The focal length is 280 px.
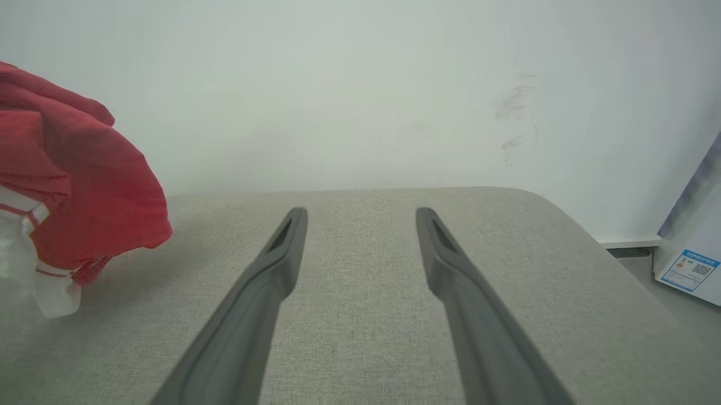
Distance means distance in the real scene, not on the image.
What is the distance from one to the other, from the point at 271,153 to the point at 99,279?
1.262ft

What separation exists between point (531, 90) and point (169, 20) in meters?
0.716

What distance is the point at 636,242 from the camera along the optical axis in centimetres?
74.3

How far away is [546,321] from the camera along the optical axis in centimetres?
25.7

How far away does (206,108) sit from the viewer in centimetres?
57.0

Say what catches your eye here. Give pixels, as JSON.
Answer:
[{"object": "garment", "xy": [85, 190]}]

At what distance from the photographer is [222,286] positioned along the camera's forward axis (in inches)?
11.59

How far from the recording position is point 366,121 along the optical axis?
1.924 ft

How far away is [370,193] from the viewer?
47.8 cm

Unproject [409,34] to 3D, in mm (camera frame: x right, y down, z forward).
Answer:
(95, -310, 508)

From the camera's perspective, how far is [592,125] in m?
0.595

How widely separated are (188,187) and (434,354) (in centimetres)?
66.2

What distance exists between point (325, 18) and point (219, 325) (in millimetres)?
560

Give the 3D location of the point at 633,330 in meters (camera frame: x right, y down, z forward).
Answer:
(0.262, 0.124, 0.246)

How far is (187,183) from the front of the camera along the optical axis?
0.657 m

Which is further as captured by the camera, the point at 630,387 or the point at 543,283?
the point at 543,283

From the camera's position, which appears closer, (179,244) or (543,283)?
(543,283)

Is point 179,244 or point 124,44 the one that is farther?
point 124,44
